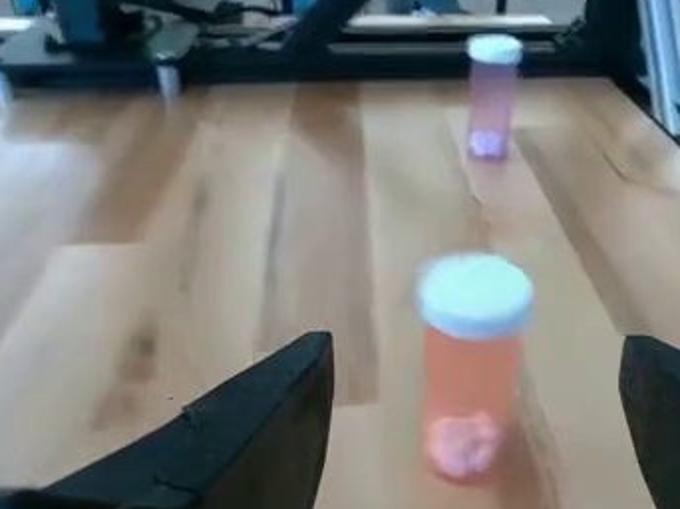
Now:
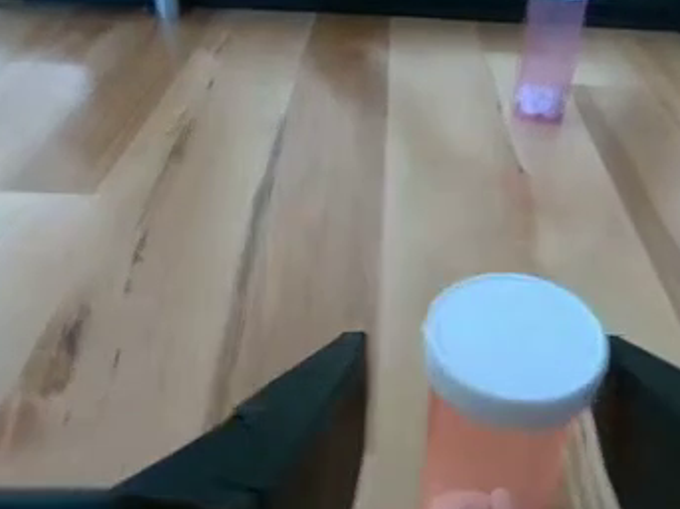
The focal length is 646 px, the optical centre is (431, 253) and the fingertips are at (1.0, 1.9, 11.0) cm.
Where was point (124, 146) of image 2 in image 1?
[153, 203]
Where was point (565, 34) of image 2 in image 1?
[503, 92]
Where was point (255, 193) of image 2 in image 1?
[266, 233]
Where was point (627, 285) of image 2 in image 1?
[564, 280]
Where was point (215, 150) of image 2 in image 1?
[229, 201]
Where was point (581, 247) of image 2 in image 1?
[529, 257]
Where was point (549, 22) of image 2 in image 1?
[490, 83]
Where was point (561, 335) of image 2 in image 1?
[508, 280]
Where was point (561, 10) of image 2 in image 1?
[498, 73]
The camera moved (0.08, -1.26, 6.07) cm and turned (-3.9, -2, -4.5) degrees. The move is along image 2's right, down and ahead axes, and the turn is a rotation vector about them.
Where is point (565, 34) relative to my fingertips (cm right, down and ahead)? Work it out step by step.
In image 1: (503, 92)
Lens distortion: small
Corrected for the turn = (503, 92) rotated by (3.9, 2, 4.5) degrees = (542, 51)
Disparity in x = 542 - 565 = -23 px
Pixels from centre = 542 - 431 = 111 px
Depth = (focal length * move right - pixels from centre * move ahead) / disparity = (646 * 0.08 - 111 * 6.07) / (-23) = (51.68 - 673.77) / (-23) = -622.09 / (-23) = 27.0 cm
Right of the camera = (x - centre x) * depth / focal length = (565 - 431) * 27.0 / 646 = 5.6 cm
Down from the camera = (y - centre y) * depth / focal length = (34 - 253) * 27.0 / 646 = -9.2 cm
Offset = (right, down, depth) - fingertips = (5.6, -9.2, 27.0) - (1.0, 1.9, 11.0) = (4.6, -11.1, 16.0) cm
Between the fingers? no
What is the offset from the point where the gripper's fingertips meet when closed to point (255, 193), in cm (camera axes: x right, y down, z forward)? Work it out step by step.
In image 1: (266, 233)
Lens distortion: small
Corrected for the turn = (266, 233) rotated by (3.9, 2, 4.5) degrees = (293, 177)
Disparity in x = 293 - 255 = 38 px
Pixels from centre = 293 - 431 = -138 px
Depth = (focal length * move right - pixels from centre * move ahead) / disparity = (646 * 0.08 - (-138) * 6.07) / 38 = (51.68 - (-837.66)) / 38 = 889.34 / 38 = 23.4 cm
Right of the camera = (x - centre x) * depth / focal length = (255 - 431) * 23.4 / 646 = -6.4 cm
Down from the camera = (y - centre y) * depth / focal length = (193 - 253) * 23.4 / 646 = -2.2 cm
Offset = (right, down, depth) - fingertips = (-6.4, -2.2, 23.4) - (1.0, 1.9, 11.0) = (-7.4, -4.1, 12.4) cm
Between the fingers? no
